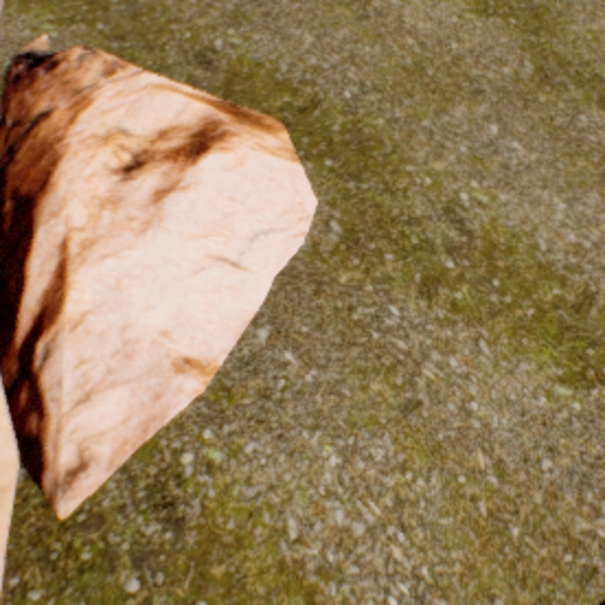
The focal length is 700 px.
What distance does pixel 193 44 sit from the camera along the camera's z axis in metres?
7.12

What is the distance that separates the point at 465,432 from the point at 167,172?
2.95 m

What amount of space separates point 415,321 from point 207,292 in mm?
1503

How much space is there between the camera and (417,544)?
432 cm

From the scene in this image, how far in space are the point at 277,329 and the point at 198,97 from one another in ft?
7.39

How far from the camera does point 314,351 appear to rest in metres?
4.93

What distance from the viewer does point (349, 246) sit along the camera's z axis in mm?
5486

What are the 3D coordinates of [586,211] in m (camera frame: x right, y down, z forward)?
(2.52, -0.81, 5.83)

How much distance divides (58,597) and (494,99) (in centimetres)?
536

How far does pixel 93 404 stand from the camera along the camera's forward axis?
4.69 m

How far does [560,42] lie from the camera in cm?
715

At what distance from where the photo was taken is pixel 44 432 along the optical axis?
469cm

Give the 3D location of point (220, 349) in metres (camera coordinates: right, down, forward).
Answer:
(-0.51, 0.31, 4.98)

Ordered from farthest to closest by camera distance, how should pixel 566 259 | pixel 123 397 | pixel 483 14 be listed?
pixel 483 14 > pixel 566 259 > pixel 123 397

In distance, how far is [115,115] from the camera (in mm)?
5776

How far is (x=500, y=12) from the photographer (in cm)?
741

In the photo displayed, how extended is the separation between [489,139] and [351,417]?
3.13m

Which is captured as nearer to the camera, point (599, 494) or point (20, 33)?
point (599, 494)

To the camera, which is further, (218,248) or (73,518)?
(218,248)

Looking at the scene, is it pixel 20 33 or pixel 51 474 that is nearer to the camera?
pixel 51 474

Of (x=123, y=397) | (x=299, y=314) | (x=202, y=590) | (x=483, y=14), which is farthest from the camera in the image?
(x=483, y=14)

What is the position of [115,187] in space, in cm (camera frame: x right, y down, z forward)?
(-129, -85, 535)

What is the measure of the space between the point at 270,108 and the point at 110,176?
1.77 metres
